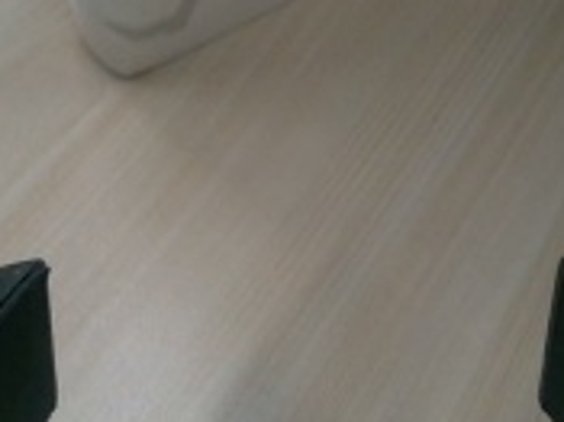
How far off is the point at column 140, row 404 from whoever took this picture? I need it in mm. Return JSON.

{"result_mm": 151}

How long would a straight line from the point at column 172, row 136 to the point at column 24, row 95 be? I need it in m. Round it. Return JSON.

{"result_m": 0.05}

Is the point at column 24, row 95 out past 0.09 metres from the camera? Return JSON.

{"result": true}

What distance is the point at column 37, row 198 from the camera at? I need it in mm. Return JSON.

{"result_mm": 178}

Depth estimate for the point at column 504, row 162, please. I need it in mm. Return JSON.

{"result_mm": 195}

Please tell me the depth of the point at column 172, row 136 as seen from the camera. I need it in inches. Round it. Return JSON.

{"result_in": 8}

